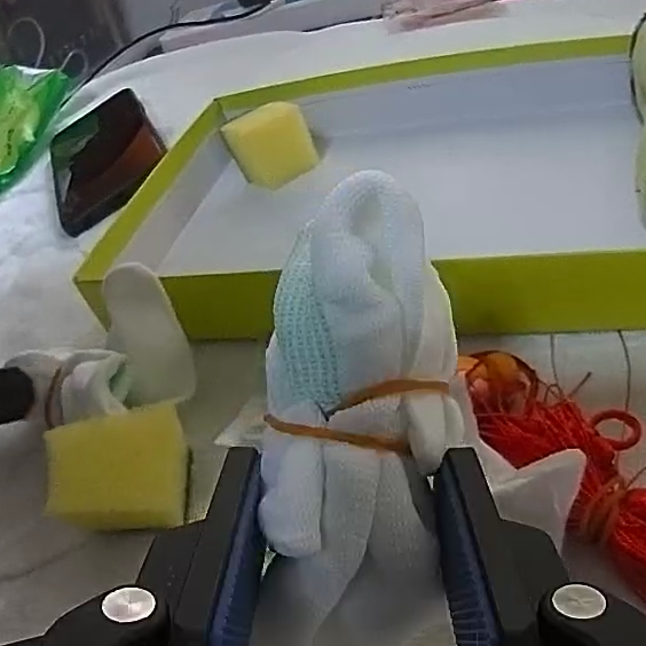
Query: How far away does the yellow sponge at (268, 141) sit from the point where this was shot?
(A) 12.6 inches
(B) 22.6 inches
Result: (A) 12.6 inches
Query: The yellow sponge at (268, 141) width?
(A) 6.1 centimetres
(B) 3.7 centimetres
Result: (B) 3.7 centimetres
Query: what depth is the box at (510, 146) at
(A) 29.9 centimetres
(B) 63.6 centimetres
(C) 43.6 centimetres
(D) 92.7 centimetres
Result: (A) 29.9 centimetres
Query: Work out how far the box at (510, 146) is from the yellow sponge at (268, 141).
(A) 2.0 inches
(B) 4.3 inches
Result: (B) 4.3 inches
